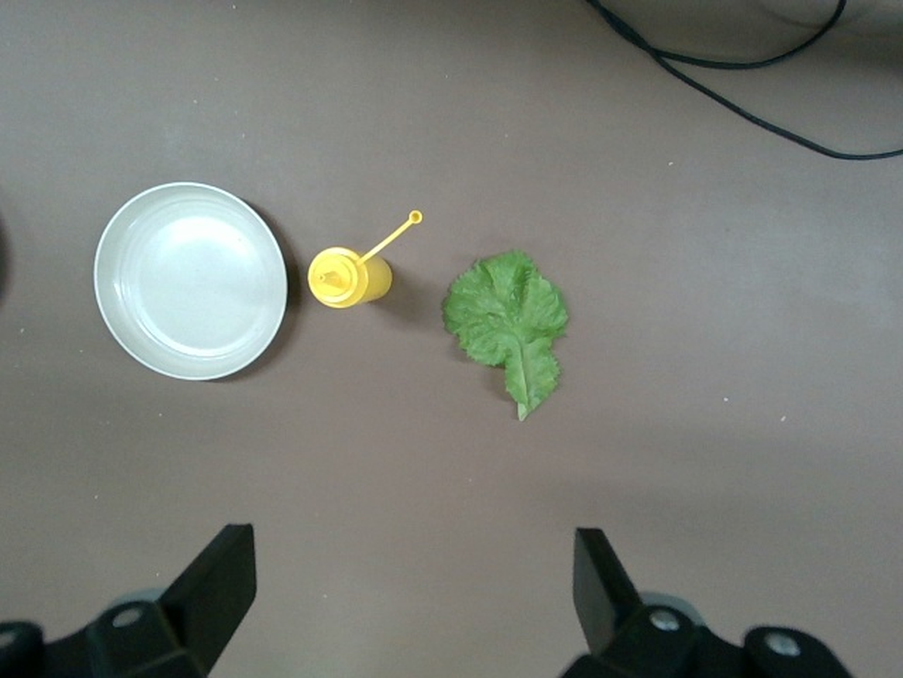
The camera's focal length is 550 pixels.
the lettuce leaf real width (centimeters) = 14.3
